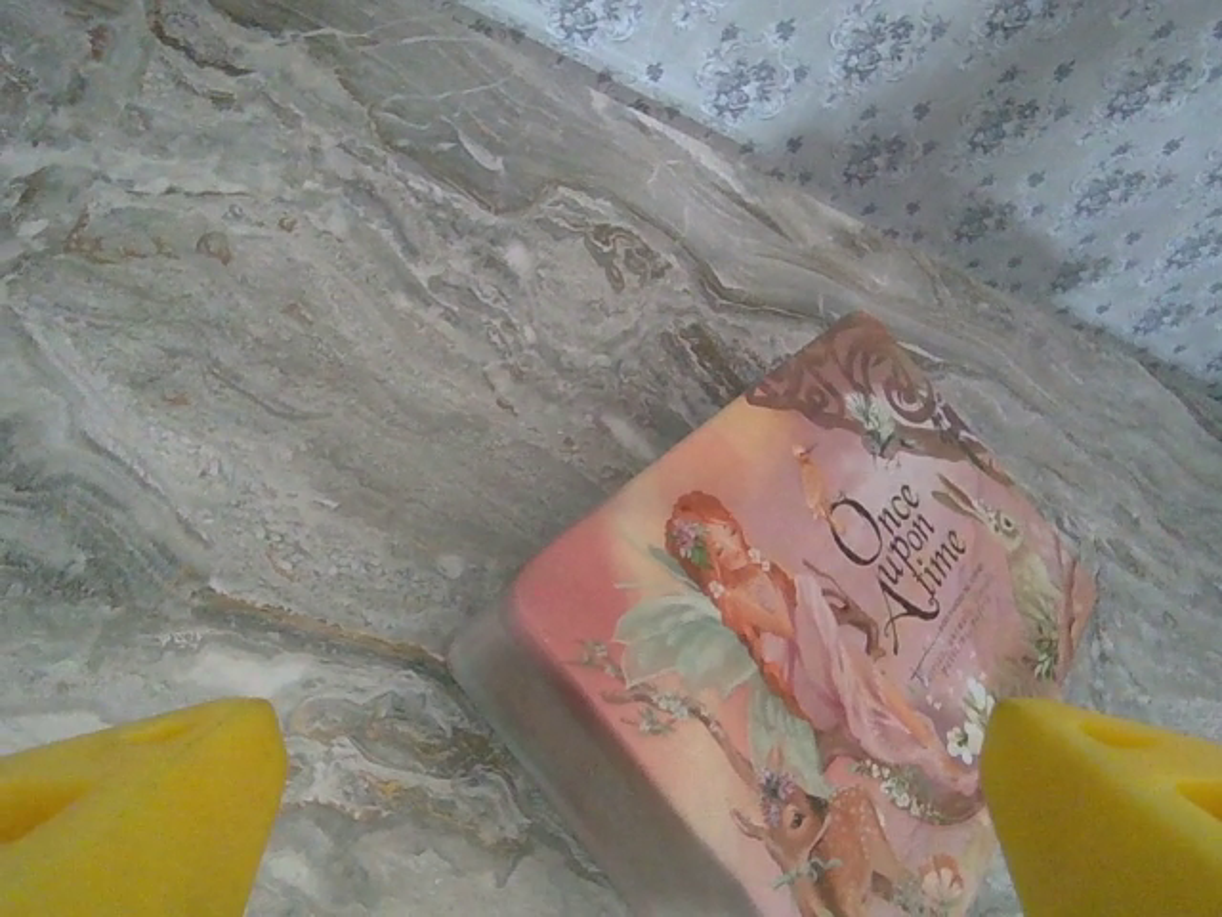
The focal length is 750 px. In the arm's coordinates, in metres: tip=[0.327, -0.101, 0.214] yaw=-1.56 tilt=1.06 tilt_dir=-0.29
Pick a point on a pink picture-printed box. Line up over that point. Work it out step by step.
Pink picture-printed box: pixel (749, 669)
Where the gripper would land: (348, 843)
Offset right in the image ≈ 0.102 m
Offset up in the image ≈ 0.050 m
Image right, in the arm's axes = (cos(yaw), sin(yaw)) = (cos(-1.56), sin(-1.56)) = (0.011, -1.000)
Image up, in the arm's axes = (-sin(yaw), cos(yaw)) = (1.000, 0.011)
Move = offset right × image right + offset up × image up = 0.102 × (0.011, -1.000) + 0.050 × (1.000, 0.011) = (0.051, -0.101) m
Target = tip + move = (0.327, -0.101) + (0.051, -0.101) = (0.378, -0.202) m
Distance to move = √(0.051² + (-0.101)²) = 0.113 m
Already lined up (within 0.02 m)? 0.113 ≥ 0.02, so no
